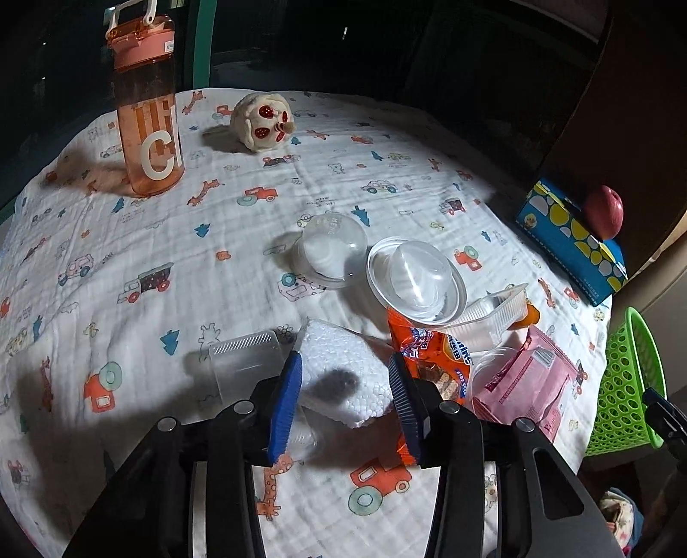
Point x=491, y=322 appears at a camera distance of 165 mm.
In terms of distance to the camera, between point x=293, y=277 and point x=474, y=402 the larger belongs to point x=293, y=277.
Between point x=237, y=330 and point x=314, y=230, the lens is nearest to point x=237, y=330.
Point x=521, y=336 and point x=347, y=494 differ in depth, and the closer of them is point x=347, y=494.
